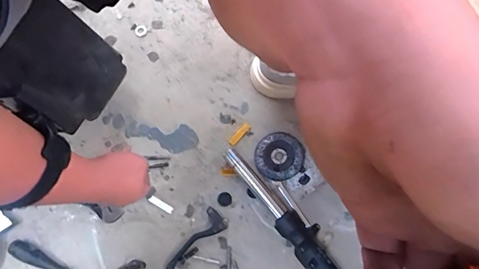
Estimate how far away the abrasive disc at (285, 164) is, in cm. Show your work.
Opposite edges: (254, 156), (305, 156)
Physical span ≈ 9.3 cm
Apparent span = 305 − 254 = 51 px
Focal length ≈ 380 px
Distance from the camera = focal length × physical span / apparent span = 380 × 9.3 / 51 = 69.3 cm
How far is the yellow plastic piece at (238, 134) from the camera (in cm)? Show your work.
Opposite edges: (249, 124), (229, 144)
Physical span ≈ 5.2 cm
Apparent span = √((249 − 229)² + (144 − 124)²) = 28 px
Distance from the camera = focal length × physical span / apparent span = 380 × 5.2 / 28 = 70.6 cm
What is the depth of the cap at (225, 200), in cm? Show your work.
Opposite edges: (217, 199), (232, 199)
Physical span ≈ 2.7 cm
Apparent span = 232 − 217 = 15 px
Distance from the camera = focal length × physical span / apparent span = 380 × 2.7 / 15 = 68.4 cm
